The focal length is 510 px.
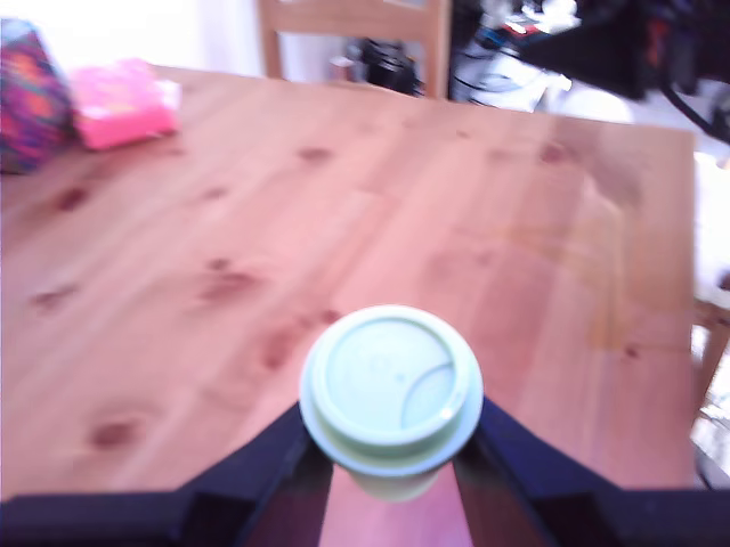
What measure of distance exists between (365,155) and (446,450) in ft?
1.480

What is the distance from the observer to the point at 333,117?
58.0 centimetres

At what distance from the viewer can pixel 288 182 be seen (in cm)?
48.6

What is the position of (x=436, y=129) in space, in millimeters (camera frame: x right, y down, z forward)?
(72, -159, 546)

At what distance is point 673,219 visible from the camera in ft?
1.345

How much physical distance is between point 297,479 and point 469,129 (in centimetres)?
50.6

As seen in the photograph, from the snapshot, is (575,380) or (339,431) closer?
(339,431)

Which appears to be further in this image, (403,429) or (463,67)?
(463,67)

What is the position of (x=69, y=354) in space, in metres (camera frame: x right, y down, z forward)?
(-0.199, 0.051, 0.344)

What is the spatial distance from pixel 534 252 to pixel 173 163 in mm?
363

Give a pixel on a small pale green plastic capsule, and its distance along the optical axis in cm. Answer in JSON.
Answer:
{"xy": [391, 393], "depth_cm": 9.4}

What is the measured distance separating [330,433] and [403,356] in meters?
0.020

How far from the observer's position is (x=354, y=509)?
0.258 m

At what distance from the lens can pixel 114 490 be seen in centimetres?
27.3

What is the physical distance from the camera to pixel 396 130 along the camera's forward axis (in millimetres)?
550

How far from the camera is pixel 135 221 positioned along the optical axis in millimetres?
453

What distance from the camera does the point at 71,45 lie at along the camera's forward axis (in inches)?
25.52

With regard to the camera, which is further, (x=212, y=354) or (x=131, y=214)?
(x=131, y=214)
